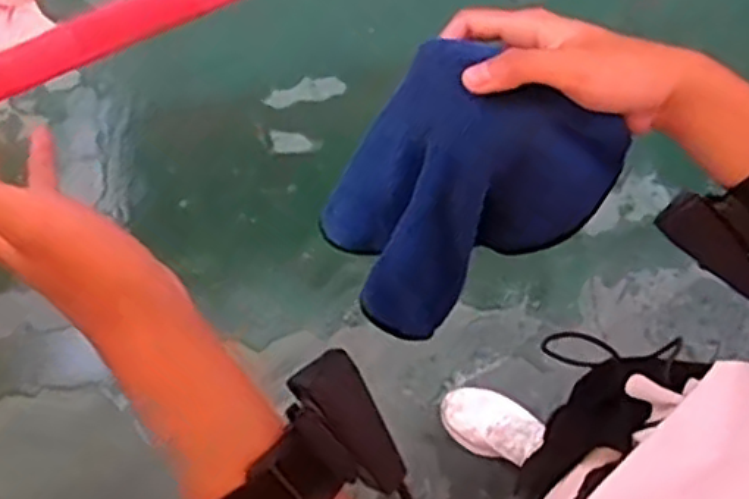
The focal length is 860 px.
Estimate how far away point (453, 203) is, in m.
0.479
